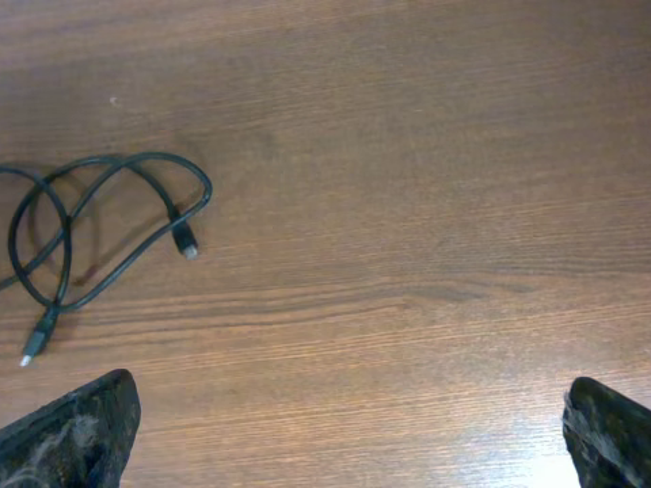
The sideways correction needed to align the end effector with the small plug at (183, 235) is 0.148 meters left.
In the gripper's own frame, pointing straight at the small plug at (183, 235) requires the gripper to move down.
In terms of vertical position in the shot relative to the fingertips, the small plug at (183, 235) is further up.
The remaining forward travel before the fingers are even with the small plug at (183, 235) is 0.270 meters.
